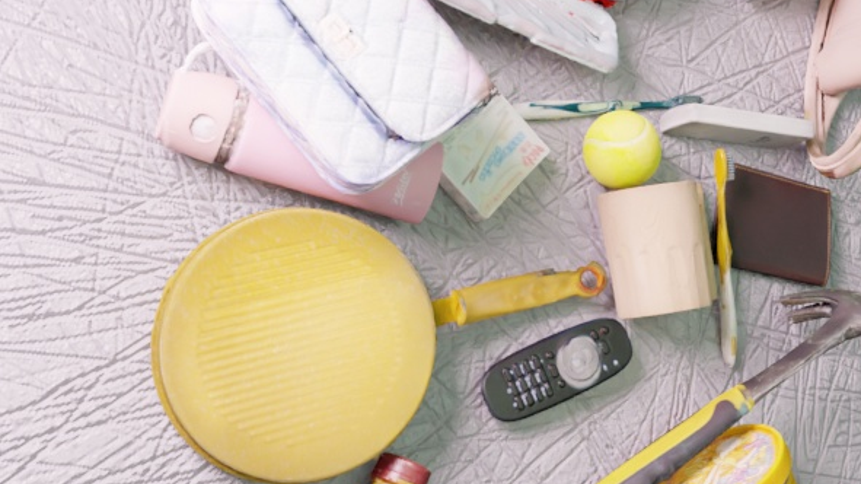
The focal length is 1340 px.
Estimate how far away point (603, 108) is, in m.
1.132
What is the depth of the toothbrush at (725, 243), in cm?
115.7
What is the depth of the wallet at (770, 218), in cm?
120.6
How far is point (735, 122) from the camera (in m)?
1.170
